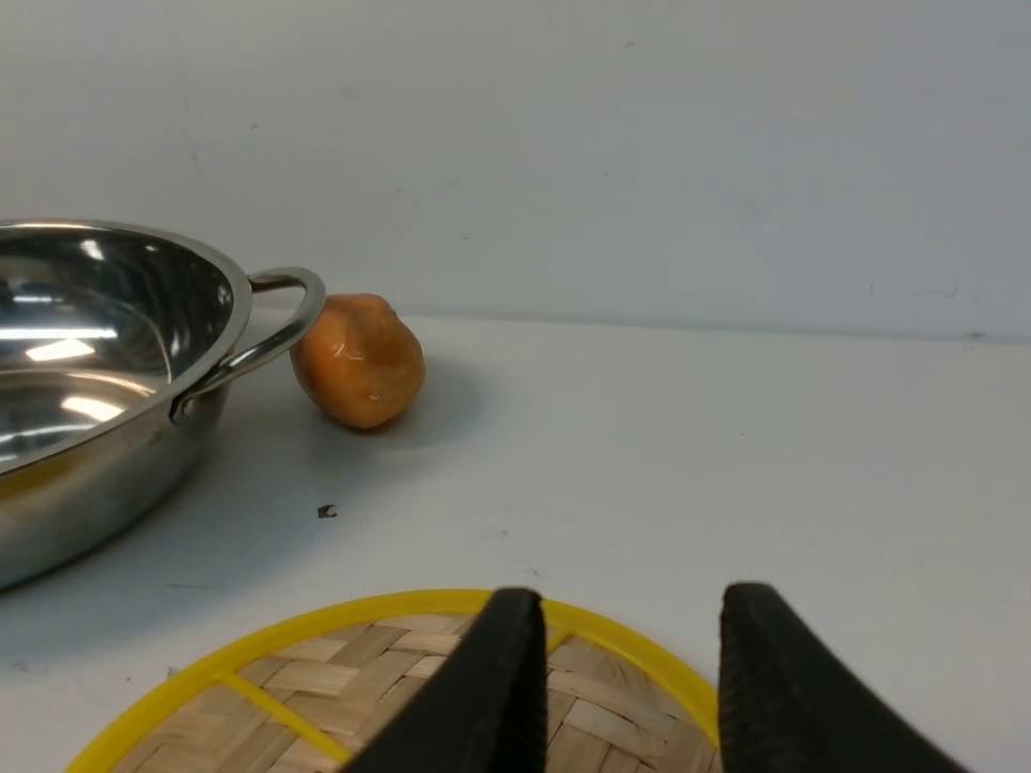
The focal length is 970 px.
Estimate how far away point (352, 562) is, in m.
0.395
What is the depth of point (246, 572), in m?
0.389
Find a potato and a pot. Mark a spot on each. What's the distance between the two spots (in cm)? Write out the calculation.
Potato: pixel (356, 358), depth: about 44.7 cm
Pot: pixel (74, 318), depth: about 51.3 cm
Offset across the image: about 16.5 cm
Depth offset = 51.3 - 44.7 = 6.6 cm
Total distance = sqrt(offset across the image^2 + depth offset^2) = sqrt(16.5^2 + 6.6^2) = 17.8 cm
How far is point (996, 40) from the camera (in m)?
0.487
